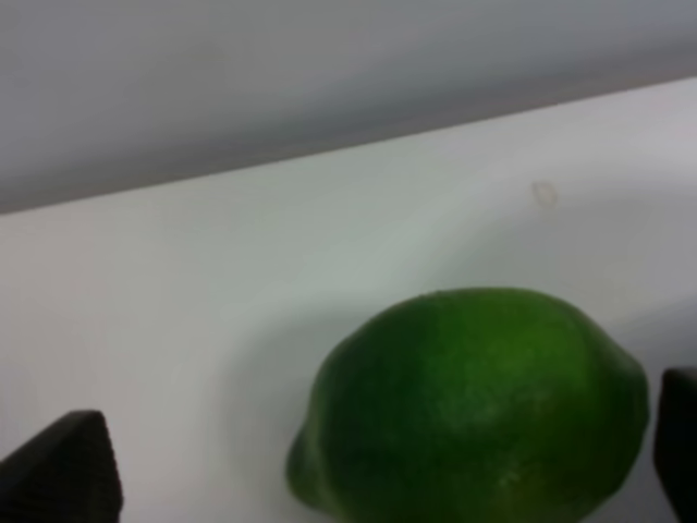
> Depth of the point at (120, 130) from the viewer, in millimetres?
approx. 291 mm
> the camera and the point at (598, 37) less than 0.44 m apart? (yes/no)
yes
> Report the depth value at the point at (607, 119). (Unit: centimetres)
approx. 26.4 cm
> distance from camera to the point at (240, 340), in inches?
approx. 8.8 in
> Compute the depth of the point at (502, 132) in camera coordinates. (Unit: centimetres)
approx. 26.5 cm
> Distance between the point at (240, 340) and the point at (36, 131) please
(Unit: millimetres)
approx. 144 mm
